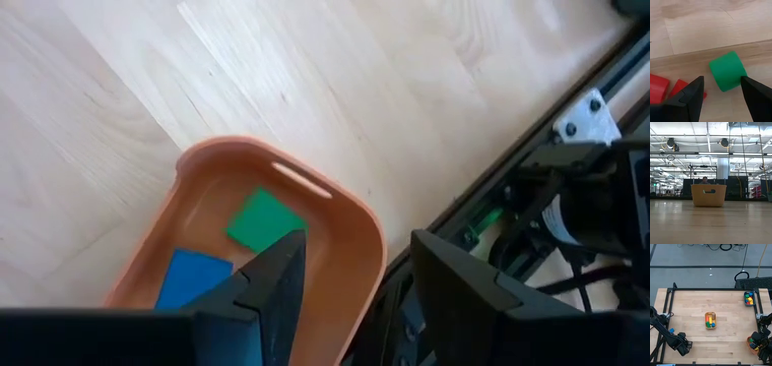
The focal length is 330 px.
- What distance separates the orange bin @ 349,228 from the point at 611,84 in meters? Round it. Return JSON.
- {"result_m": 0.24}
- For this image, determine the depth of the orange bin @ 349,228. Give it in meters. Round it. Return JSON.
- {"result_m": 0.18}
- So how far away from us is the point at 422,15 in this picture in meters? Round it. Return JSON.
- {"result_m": 0.22}
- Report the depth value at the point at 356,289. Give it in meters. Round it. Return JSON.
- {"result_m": 0.17}
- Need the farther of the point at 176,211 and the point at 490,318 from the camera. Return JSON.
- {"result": "point at 176,211"}
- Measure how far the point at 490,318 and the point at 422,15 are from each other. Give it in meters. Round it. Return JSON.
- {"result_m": 0.22}
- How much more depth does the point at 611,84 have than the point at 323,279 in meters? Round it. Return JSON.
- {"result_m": 0.05}
